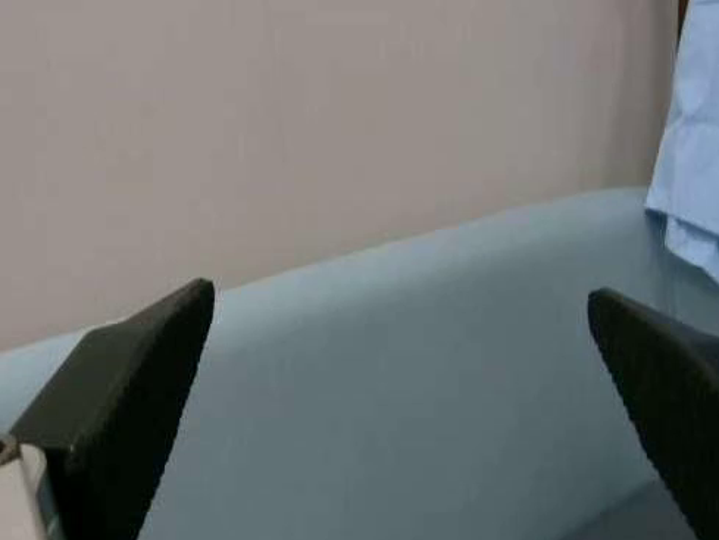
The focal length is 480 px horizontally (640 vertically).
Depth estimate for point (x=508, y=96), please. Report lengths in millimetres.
798
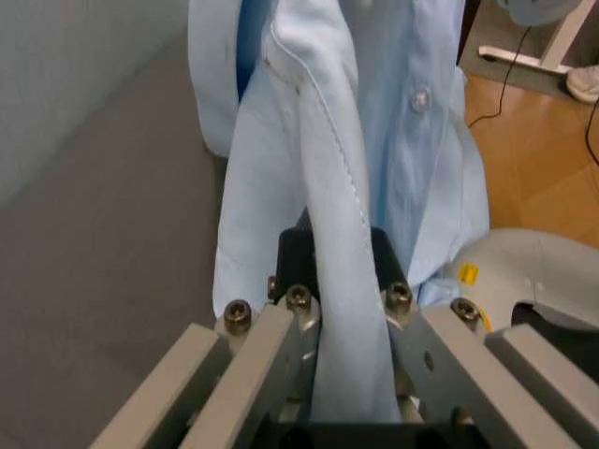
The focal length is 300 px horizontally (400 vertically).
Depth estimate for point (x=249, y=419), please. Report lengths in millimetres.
62
